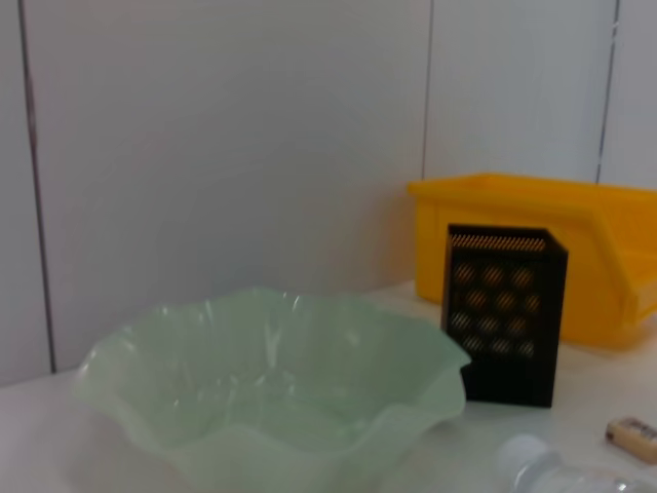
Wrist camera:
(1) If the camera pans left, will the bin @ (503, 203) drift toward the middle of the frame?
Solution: no
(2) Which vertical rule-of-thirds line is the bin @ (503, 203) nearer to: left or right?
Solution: right
